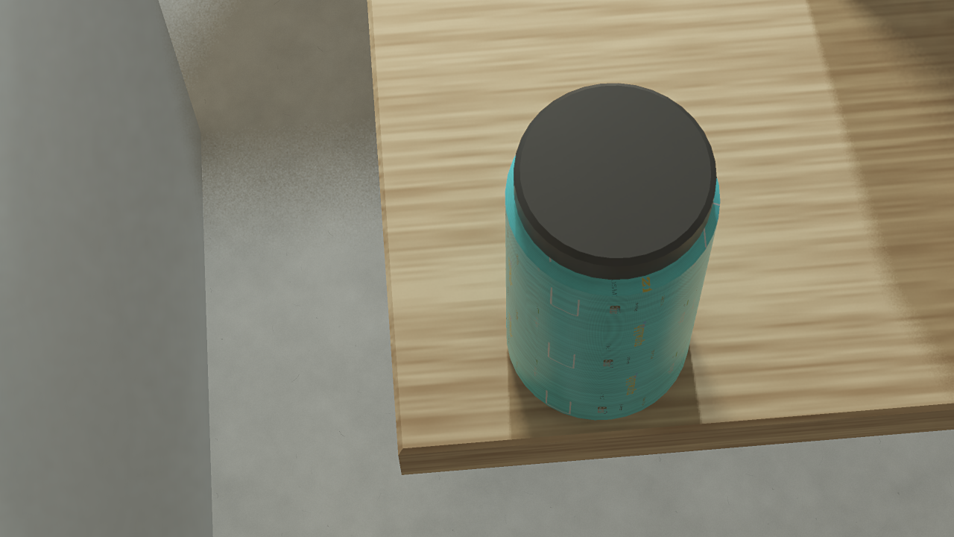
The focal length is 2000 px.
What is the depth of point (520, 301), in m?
0.698
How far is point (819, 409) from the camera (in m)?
0.771
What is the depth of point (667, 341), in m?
0.706
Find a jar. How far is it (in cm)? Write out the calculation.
Position in the image: (607, 247)
Edges: (505, 251), (710, 251)
Span in the image = 710 - 505 = 205 px
Physical span ≈ 7.0 cm
Distance = focal length × physical span / span in the image = 2000 × 7.0 / 205 = 68.3 cm
